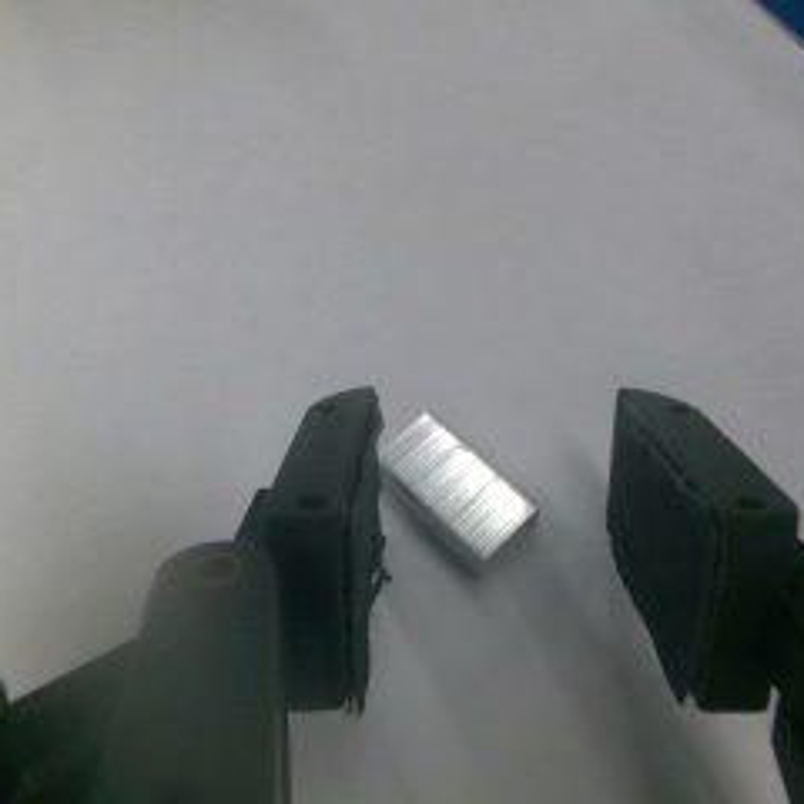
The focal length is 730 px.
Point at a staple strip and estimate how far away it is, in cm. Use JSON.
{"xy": [457, 487], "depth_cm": 11.4}
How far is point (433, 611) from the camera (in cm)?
10.9
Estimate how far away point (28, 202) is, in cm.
16.2
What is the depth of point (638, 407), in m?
0.086
